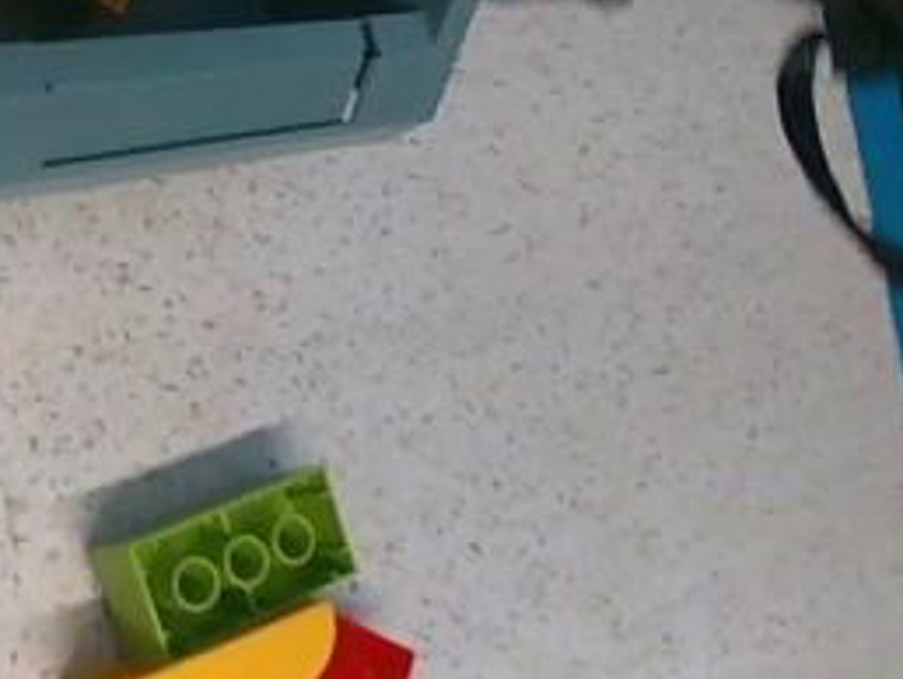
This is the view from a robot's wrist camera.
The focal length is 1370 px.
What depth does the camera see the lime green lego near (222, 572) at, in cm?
34.4 cm

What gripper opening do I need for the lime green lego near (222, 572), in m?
0.031 m

